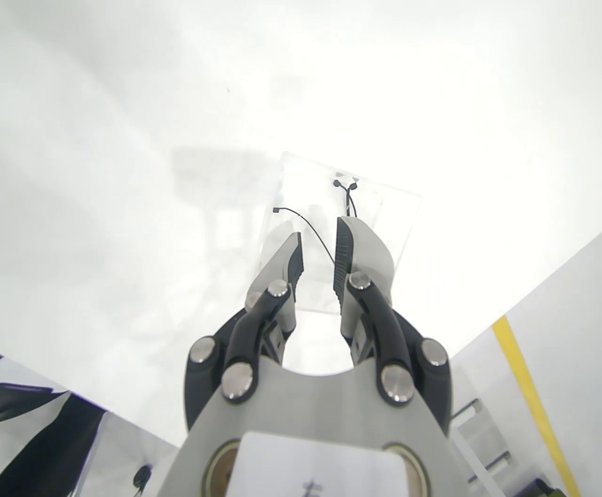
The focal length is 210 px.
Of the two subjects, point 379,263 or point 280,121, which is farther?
point 280,121

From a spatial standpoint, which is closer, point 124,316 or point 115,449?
point 124,316

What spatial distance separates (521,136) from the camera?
0.186 m

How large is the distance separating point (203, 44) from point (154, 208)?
107 mm

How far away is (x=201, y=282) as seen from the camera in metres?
0.159

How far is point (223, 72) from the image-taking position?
13.1 centimetres

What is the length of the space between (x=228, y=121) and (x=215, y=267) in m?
0.103

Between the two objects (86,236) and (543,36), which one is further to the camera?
(543,36)

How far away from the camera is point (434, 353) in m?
0.067

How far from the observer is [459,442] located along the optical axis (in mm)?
1260

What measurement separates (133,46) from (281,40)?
0.276 feet

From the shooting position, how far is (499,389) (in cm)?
137.1

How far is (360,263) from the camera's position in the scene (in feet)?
0.303

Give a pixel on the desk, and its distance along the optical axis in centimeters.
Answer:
(142, 117), 12.8 centimeters

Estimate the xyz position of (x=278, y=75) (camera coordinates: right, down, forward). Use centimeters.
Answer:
(-2.7, -10.3, 13.7)

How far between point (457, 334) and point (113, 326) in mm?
313

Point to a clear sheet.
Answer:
(395, 211)

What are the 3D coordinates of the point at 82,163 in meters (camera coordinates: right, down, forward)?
(-0.143, -0.042, 0.127)

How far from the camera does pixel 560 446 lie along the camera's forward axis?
171.3 cm
